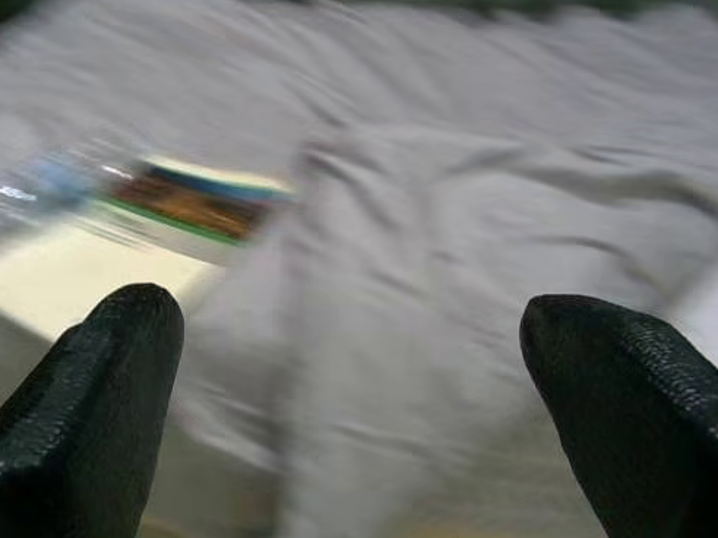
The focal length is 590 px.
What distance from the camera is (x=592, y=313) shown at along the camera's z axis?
0.291 ft

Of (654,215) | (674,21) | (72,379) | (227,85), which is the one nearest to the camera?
(72,379)

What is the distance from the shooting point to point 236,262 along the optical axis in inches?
21.42

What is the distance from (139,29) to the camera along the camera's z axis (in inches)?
41.07

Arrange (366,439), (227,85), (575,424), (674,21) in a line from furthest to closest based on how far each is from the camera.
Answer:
(674,21)
(227,85)
(366,439)
(575,424)

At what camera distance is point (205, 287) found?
52.0 centimetres

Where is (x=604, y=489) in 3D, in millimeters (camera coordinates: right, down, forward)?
(32, 29, 81)

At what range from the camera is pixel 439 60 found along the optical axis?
3.212 ft

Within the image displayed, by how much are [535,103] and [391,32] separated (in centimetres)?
33.4

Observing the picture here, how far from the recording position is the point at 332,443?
0.440m

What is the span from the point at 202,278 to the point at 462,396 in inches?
9.75

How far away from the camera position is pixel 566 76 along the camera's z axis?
938mm

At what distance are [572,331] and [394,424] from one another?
1.190ft

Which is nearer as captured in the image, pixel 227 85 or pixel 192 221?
pixel 192 221

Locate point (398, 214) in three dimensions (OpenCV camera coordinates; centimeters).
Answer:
(3.4, -4.9, 53.6)

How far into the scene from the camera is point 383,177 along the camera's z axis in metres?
0.571

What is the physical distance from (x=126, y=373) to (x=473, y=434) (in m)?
0.394

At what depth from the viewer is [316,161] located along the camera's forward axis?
644mm

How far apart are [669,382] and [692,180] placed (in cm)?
59.6

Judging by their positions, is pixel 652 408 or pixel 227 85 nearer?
pixel 652 408

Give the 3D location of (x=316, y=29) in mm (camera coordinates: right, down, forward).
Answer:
(-77, -425, 1063)

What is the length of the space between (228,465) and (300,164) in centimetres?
35.2
